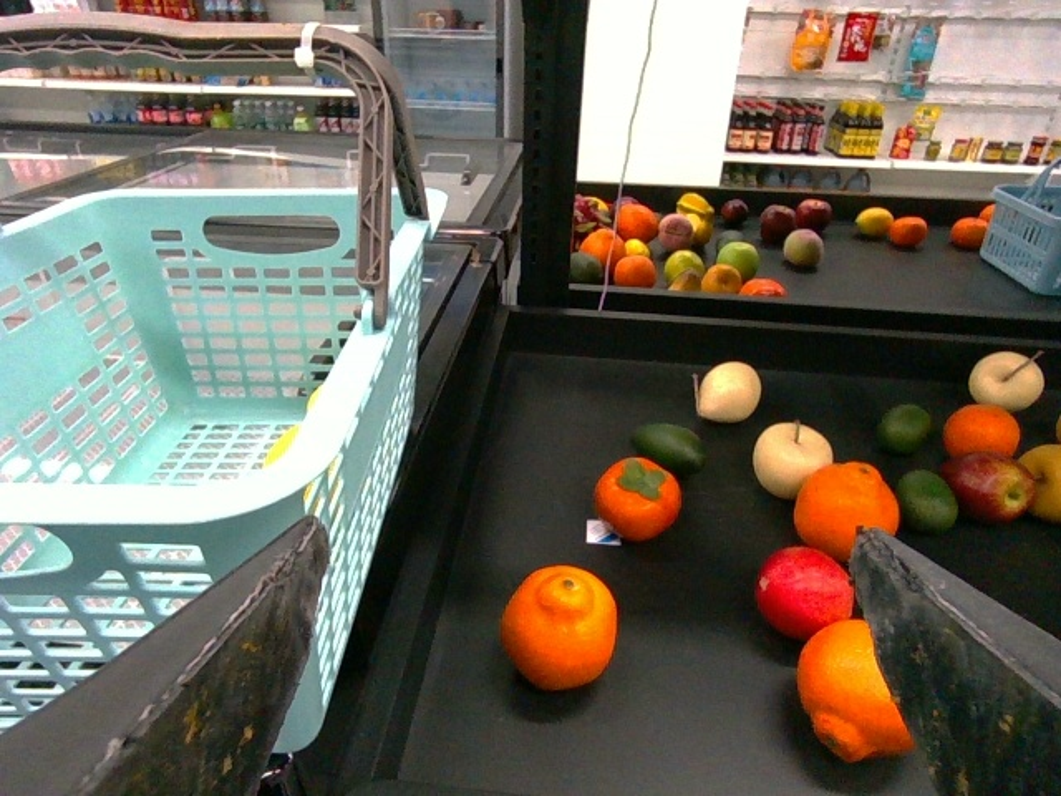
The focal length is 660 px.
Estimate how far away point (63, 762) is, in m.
0.056
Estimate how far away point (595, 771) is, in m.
0.469
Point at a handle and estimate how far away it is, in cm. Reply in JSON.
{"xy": [38, 40], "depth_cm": 28.9}
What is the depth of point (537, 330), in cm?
100.0
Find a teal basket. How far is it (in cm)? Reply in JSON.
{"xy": [163, 352], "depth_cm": 54.1}
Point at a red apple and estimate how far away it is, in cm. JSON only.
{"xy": [992, 488], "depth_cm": 69.2}
